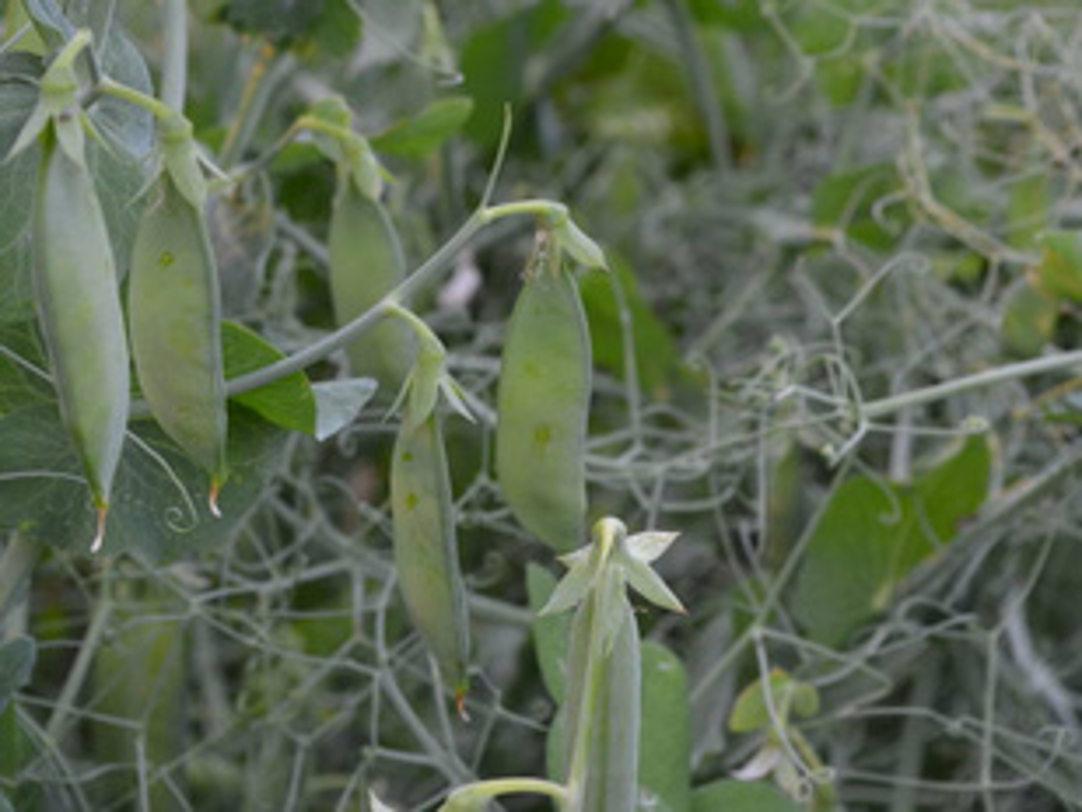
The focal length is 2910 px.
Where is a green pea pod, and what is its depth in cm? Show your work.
Position in the image: (82, 313)
Edges: (57, 127), (99, 547)
Size in pixels = sqrt((99 - 57)**2 + (547 - 127)**2) = 422 px
Actual size ~ 5.8 cm
Depth = focal length * actual size / size in pixels = 2910 * 5.8 / 422 = 40.0 cm
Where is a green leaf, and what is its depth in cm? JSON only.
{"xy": [138, 491], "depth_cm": 47.5}
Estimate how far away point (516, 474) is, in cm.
44.6
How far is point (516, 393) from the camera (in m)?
0.441
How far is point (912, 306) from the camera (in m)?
0.654
